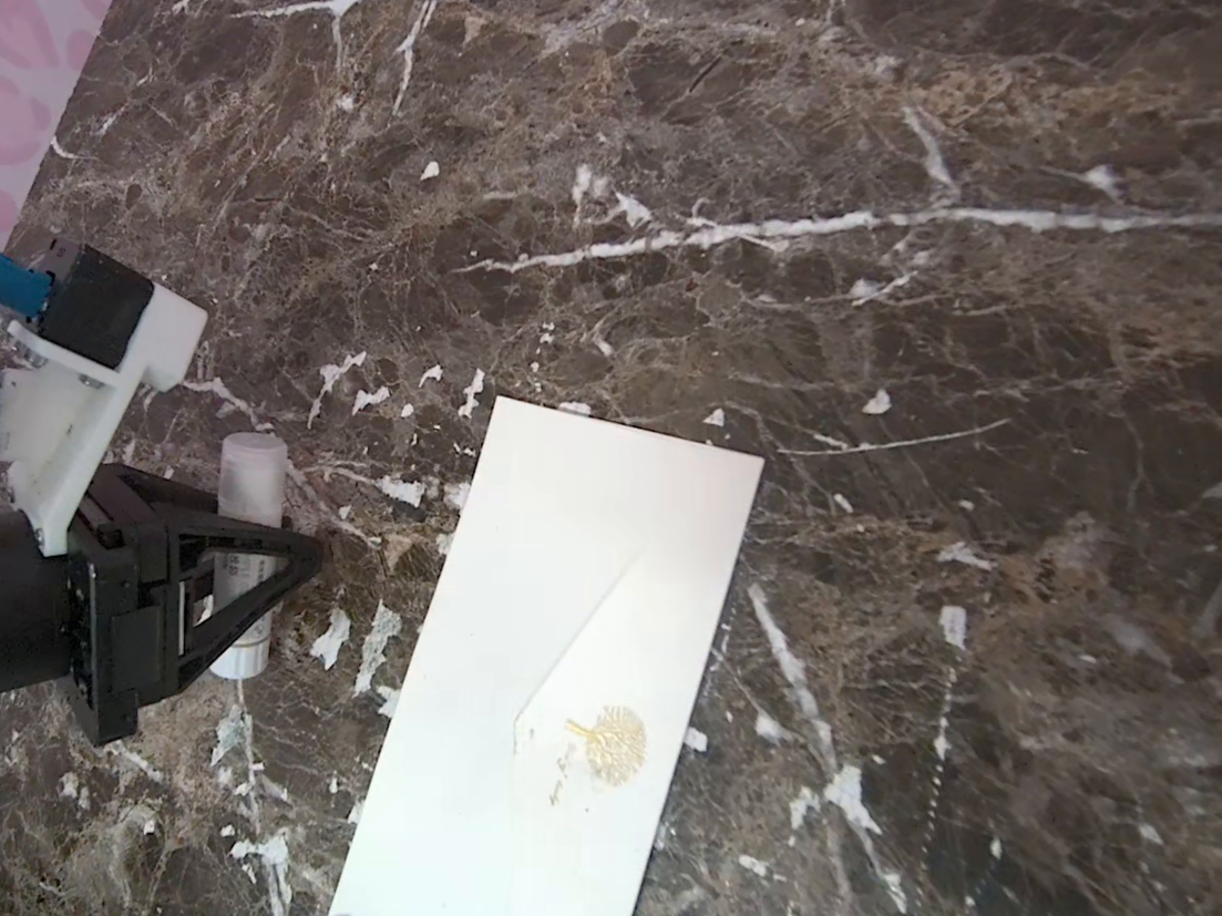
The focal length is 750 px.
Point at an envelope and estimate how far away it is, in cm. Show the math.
Position in the image: (492, 876)
Edges: (392, 723), (663, 803)
Span in the image = sqrt((663 - 392)**2 + (803 - 723)**2) = 283 px
Actual span ~ 10.7 cm
Depth = focal length * actual span / span in the image = 750 * 10.7 / 283 = 28.4 cm
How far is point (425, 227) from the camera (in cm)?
35.6
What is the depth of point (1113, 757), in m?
0.196
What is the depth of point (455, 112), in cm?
36.6
